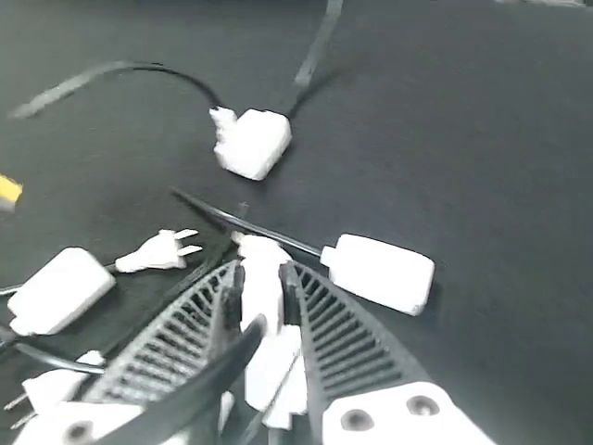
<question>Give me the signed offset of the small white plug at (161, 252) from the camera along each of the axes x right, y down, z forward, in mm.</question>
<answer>[-82, 23, 266]</answer>
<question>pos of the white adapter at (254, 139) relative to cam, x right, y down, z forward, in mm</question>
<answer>[-25, -53, 290]</answer>
